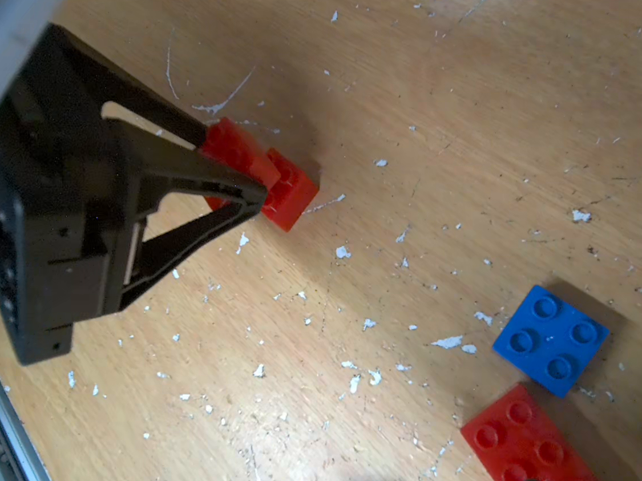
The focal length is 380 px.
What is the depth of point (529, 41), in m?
0.203
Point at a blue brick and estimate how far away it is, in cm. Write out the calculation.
Pixel: (552, 338)
Endpoints: (527, 374), (573, 307)
Size in pixels = sqrt((573 - 527)**2 + (374 - 307)**2) = 81 px
True size ~ 3.1 cm
Distance from the camera = focal length * true size / size in pixels = 380 * 3.1 / 81 = 14.5 cm
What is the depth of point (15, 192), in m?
0.092
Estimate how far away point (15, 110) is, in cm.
9.7
